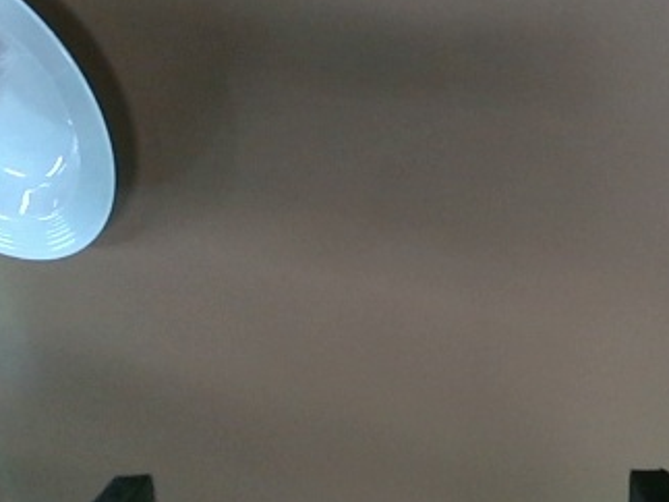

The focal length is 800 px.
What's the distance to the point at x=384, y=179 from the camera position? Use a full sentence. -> From the lens, the point at x=384, y=179 is about 46.5 cm away.
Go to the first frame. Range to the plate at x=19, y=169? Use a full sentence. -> Judging by eye, the plate at x=19, y=169 is 57.3 cm from the camera.
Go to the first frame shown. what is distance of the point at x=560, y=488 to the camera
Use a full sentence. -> The camera depth at the point at x=560, y=488 is 55.1 cm.
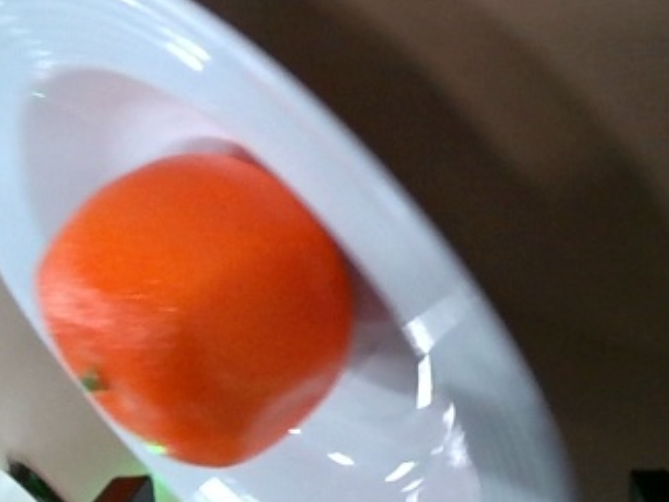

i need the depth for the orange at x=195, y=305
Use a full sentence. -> Measured from the camera, the orange at x=195, y=305 is 16.4 cm away.
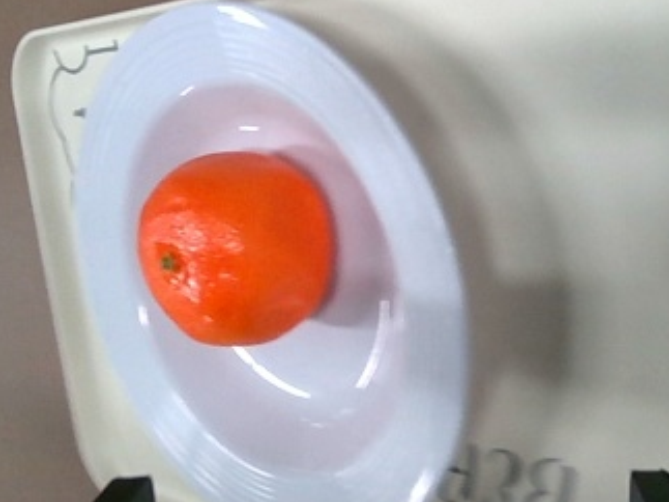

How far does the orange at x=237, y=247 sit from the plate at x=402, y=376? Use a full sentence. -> The distance from the plate at x=402, y=376 to the orange at x=237, y=247 is 8.1 cm.
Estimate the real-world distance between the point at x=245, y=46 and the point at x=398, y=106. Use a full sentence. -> The 3D distance between the point at x=245, y=46 and the point at x=398, y=106 comes to 6.4 cm.
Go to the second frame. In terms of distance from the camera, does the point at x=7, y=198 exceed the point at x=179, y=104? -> Yes
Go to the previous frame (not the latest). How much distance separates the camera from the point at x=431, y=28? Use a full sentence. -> The distance between the lens and the point at x=431, y=28 is 14.5 cm.
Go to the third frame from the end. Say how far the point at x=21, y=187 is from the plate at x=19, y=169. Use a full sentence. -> The direct distance between the point at x=21, y=187 and the plate at x=19, y=169 works out to 1.3 cm.
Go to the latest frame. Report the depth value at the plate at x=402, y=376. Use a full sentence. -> Along the camera's viewing axis, the plate at x=402, y=376 is 31.3 cm out.
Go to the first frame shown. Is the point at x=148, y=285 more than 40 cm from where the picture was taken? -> Yes
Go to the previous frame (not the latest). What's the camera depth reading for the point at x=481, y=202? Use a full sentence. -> Judging by eye, the point at x=481, y=202 is 16.2 cm from the camera.
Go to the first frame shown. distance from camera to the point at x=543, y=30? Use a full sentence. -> The point at x=543, y=30 has a depth from the camera of 37.3 cm.
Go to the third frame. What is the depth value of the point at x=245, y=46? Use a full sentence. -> The distance from the camera to the point at x=245, y=46 is 30.7 cm.
